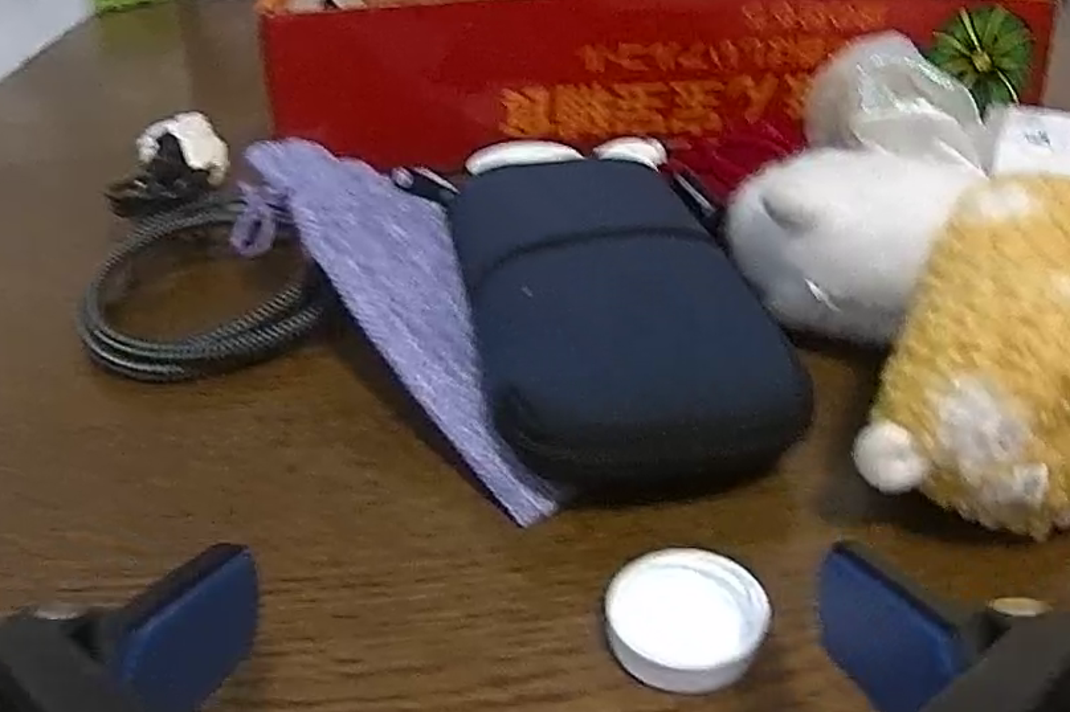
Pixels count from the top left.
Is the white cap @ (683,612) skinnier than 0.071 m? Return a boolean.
true
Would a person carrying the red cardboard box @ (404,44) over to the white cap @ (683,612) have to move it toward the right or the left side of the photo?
right
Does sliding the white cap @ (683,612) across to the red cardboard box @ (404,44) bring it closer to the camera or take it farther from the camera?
farther
